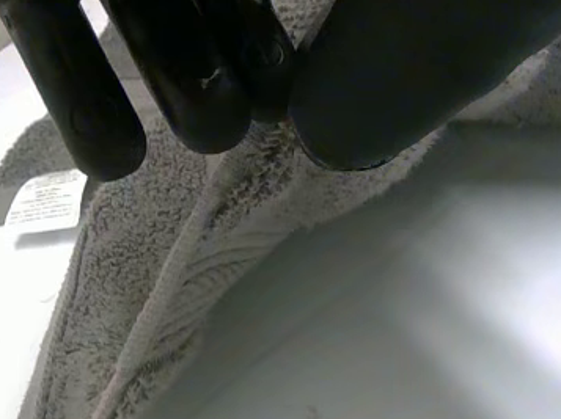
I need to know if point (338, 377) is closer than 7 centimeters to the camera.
no
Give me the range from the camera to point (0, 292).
about 28.3 centimeters
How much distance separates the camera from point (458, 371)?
about 16.2 centimeters
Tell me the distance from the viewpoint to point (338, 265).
about 19.9 centimeters
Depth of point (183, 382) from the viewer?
about 19.3 centimeters
